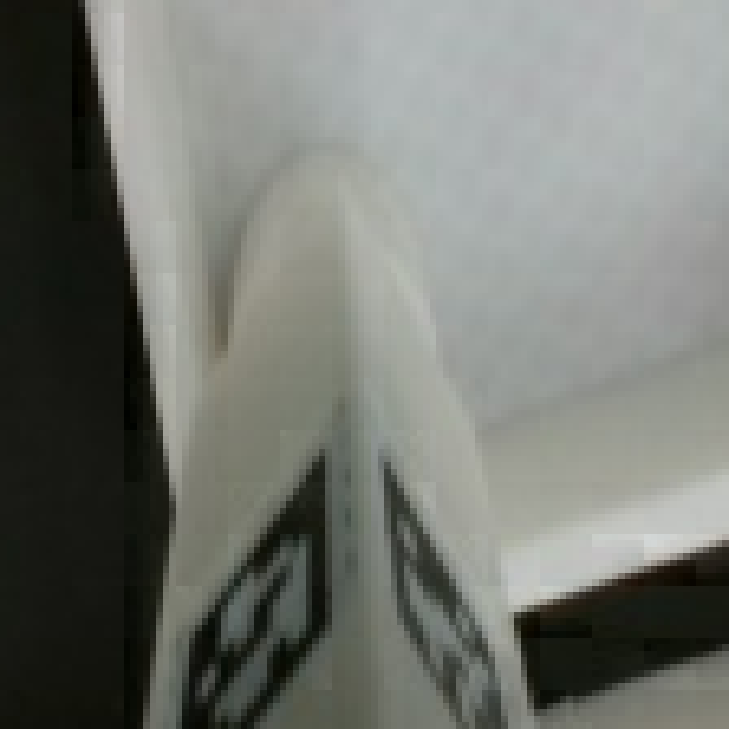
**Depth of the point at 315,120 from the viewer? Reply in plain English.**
I'd estimate 6.7 inches.

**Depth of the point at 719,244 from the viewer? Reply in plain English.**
I'd estimate 7.1 inches.

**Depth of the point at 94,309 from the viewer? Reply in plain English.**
I'd estimate 7.0 inches.

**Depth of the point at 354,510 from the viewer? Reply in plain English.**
I'd estimate 3.8 inches.

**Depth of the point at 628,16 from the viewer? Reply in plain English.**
I'd estimate 6.7 inches.

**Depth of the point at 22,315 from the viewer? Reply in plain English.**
I'd estimate 7.0 inches.

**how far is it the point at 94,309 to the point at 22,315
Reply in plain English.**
Around 0.5 inches, point to point.

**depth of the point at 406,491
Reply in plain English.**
The depth is 4.3 inches.

